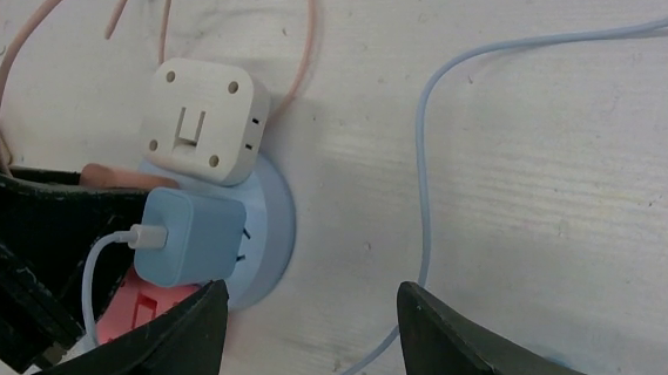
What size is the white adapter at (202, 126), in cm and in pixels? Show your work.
True size ≈ 5.5 cm
Edge pixels: (190, 175), (218, 64)
Size in pixels = √((218 - 190)² + (175 - 64)²) = 114 px
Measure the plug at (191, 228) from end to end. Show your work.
True size ≈ 4.0 cm
Edge pixels: (181, 285), (198, 194)
Size in pixels = √((198 - 181)² + (285 - 194)²) = 93 px
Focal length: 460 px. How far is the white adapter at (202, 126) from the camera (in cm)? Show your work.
Depth = focal length × true size / size in pixels = 460 × 5.5 / 114 = 22.2 cm
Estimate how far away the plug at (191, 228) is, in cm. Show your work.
Depth = focal length × true size / size in pixels = 460 × 4.0 / 93 = 19.8 cm
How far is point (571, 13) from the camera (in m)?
0.199
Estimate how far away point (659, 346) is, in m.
0.185
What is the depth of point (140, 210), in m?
0.215
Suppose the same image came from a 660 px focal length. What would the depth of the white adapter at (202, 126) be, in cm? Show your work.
Depth = focal length × true size / size in pixels = 660 × 5.5 / 114 = 31.8 cm
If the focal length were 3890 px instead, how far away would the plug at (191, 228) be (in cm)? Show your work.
Depth = focal length × true size / size in pixels = 3890 × 4.0 / 93 = 167.3 cm
